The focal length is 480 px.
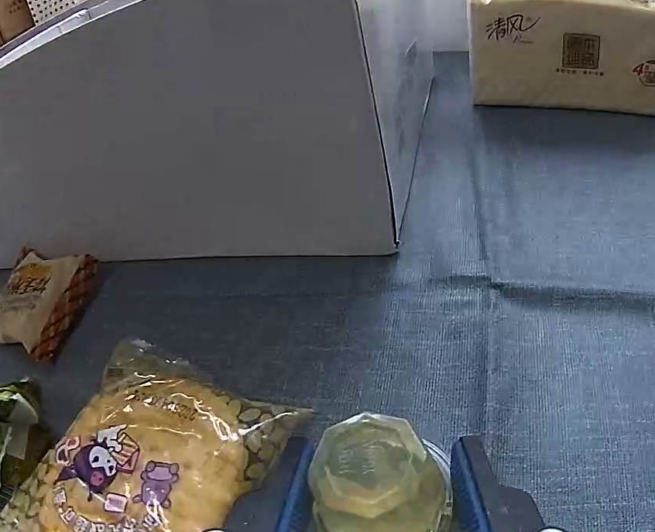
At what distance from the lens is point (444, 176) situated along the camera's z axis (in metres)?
0.227

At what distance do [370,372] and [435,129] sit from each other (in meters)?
0.166

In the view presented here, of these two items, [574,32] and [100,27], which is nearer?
[100,27]

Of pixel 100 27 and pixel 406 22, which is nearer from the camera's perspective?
pixel 100 27

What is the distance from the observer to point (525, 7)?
227 mm

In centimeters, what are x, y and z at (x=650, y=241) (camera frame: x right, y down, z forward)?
(13.6, -1.5, 16.9)

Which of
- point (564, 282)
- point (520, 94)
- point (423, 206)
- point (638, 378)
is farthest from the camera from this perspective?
point (520, 94)

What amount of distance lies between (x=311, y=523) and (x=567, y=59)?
10.81 inches

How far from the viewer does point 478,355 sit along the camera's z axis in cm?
14.8

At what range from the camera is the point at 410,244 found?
0.637ft

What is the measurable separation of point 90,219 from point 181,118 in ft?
0.285

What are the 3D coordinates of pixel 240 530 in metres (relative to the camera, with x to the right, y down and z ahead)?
(-0.018, 0.049, 0.079)

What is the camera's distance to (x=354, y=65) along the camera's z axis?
0.140 metres

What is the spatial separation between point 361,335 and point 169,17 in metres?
0.130

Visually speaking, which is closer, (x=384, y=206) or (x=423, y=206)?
(x=384, y=206)

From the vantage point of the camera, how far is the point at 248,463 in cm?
12.2

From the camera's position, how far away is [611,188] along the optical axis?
199 millimetres

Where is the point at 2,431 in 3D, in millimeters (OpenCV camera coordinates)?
(-118, 53, 133)

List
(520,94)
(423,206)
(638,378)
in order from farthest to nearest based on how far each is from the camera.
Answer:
(520,94), (423,206), (638,378)

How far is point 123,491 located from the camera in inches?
4.65

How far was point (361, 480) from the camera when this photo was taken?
0.338 feet

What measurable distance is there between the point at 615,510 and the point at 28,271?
275 mm

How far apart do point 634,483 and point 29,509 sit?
189 mm
